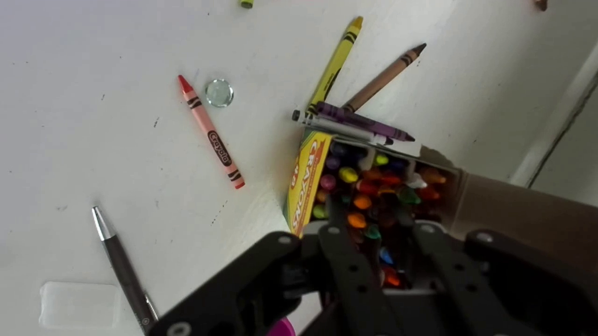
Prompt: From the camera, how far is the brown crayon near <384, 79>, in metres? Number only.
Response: 0.266

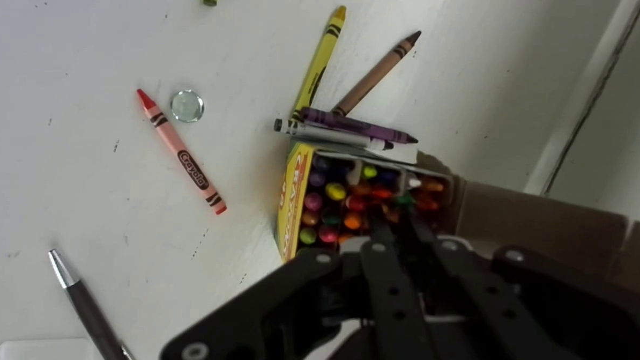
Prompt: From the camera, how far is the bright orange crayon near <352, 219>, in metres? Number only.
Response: 0.180

